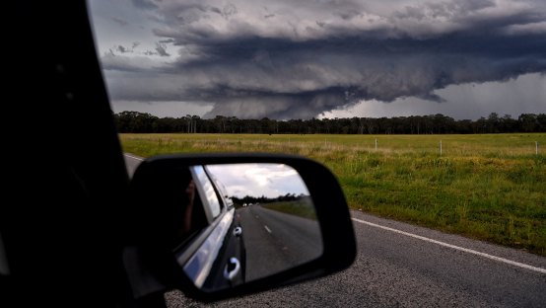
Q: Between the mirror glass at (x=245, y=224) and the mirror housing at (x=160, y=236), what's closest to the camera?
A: mirror housing
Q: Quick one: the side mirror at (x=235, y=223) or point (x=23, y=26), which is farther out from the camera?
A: side mirror at (x=235, y=223)
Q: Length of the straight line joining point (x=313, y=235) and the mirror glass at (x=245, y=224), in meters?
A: 0.077
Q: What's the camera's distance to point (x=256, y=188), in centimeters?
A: 73.1
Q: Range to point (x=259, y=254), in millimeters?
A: 707
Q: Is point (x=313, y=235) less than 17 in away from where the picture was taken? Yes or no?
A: No.
